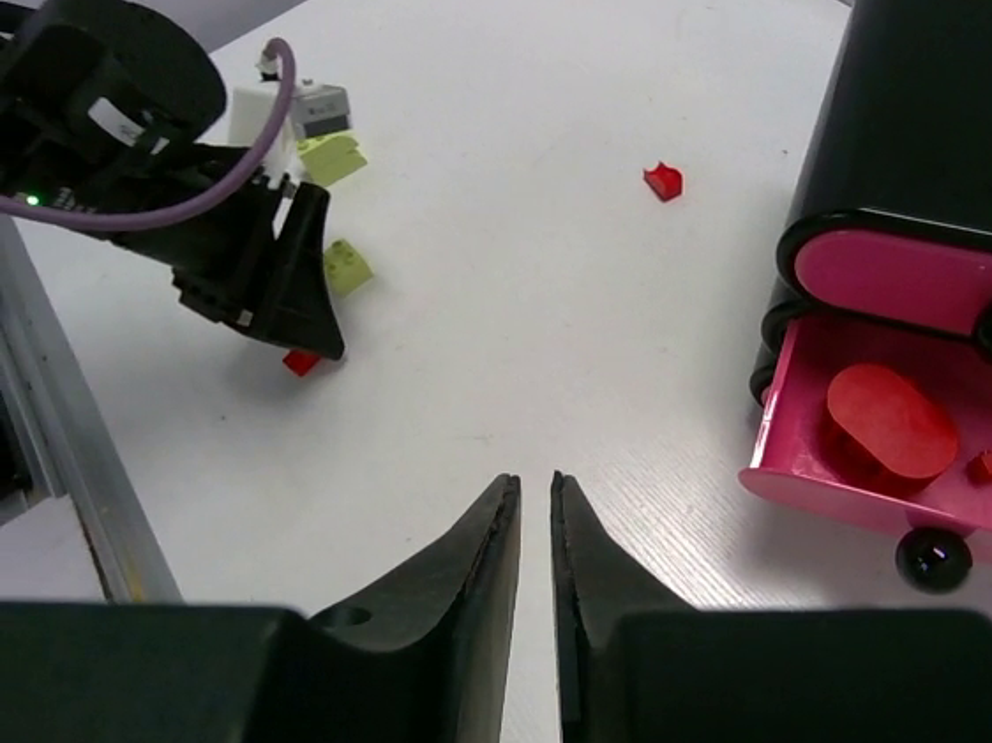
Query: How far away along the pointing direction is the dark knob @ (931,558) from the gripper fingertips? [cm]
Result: About 5.6 cm along the axis.
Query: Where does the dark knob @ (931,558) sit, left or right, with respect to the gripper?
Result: Right for the dark knob @ (931,558).
